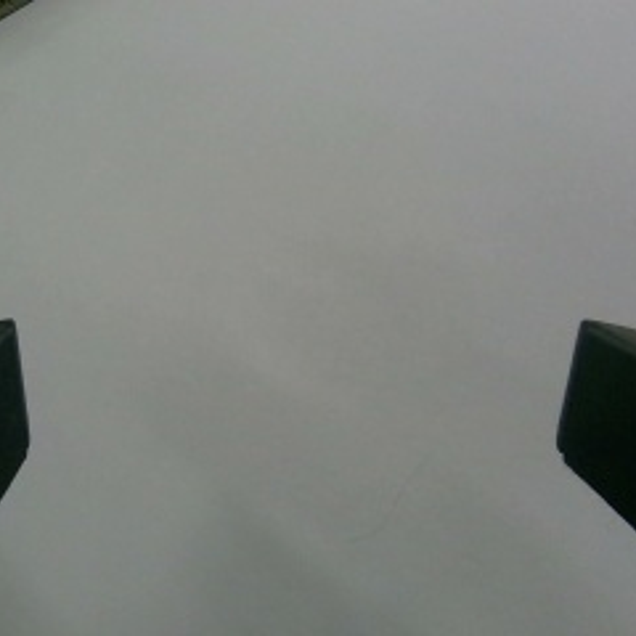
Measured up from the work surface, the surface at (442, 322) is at 0.0in.
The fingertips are 4.0in off the work surface.
